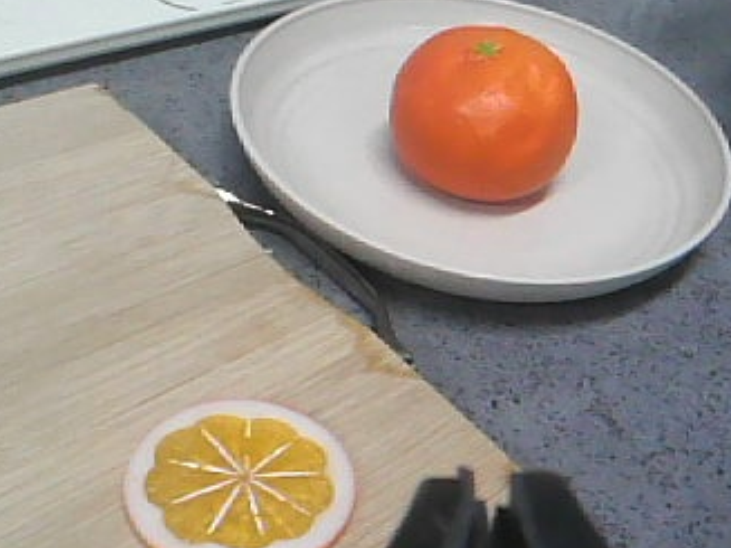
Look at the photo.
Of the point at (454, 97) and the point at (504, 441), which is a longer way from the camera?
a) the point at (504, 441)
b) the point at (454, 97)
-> b) the point at (454, 97)
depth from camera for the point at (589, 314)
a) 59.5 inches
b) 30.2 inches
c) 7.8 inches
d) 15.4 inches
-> d) 15.4 inches
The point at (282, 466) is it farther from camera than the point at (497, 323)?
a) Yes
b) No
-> b) No
